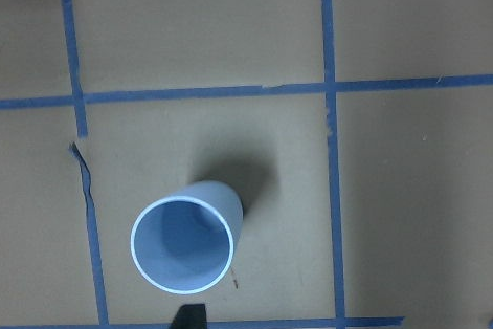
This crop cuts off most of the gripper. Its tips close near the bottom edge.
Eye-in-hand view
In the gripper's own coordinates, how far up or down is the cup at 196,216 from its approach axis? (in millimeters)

Shift 34 millimeters down.

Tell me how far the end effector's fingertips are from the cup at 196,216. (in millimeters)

Estimated at 276 millimeters.

